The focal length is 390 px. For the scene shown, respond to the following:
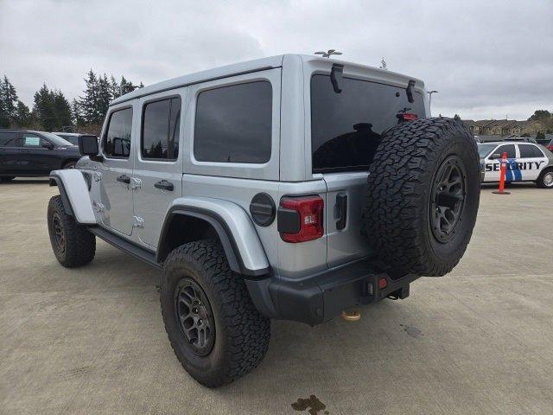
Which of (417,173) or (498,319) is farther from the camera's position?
(498,319)

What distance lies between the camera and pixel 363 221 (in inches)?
87.7

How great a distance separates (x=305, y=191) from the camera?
1.96m

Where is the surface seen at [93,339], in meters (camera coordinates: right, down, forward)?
(-1.35, 0.98, 2.89)

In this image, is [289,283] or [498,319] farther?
[498,319]

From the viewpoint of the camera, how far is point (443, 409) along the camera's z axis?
2.15 meters

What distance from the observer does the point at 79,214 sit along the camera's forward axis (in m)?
3.92

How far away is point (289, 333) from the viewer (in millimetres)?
3008

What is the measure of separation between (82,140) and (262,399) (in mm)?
2759

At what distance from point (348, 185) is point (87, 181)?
120 inches

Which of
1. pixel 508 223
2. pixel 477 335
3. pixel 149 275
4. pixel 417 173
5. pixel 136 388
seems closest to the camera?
pixel 417 173

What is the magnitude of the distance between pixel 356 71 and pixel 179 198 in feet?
4.48

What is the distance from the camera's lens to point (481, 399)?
2223 millimetres

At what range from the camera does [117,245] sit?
3467mm

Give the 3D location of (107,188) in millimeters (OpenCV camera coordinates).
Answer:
(-1592, -175, 3674)

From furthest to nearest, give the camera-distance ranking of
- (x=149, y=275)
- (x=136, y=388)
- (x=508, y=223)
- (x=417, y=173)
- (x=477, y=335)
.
(x=508, y=223) → (x=149, y=275) → (x=477, y=335) → (x=136, y=388) → (x=417, y=173)

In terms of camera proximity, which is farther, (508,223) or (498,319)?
(508,223)

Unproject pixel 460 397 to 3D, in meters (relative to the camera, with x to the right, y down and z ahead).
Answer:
(1.06, 1.09, 2.25)

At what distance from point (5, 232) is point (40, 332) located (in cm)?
408

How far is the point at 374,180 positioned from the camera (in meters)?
2.06

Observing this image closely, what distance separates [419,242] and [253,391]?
4.27 ft

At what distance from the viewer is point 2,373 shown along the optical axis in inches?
97.2

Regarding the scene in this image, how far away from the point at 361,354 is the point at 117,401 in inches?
62.3
